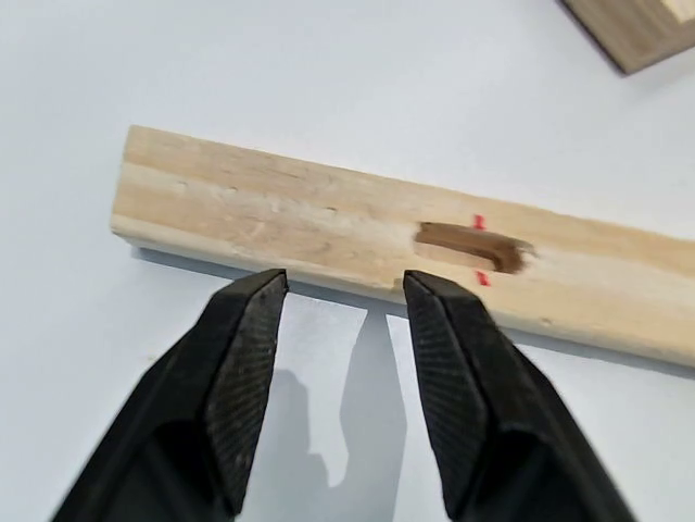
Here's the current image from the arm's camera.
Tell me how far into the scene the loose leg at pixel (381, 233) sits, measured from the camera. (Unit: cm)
~10.5 centimeters
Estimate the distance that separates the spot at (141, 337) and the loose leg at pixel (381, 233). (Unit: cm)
~8.6 centimeters
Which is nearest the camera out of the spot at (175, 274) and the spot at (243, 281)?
the spot at (243, 281)
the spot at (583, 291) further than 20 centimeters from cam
no
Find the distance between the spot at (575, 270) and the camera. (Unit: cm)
~10.6 centimeters
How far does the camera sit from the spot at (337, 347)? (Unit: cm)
~11.1 centimeters
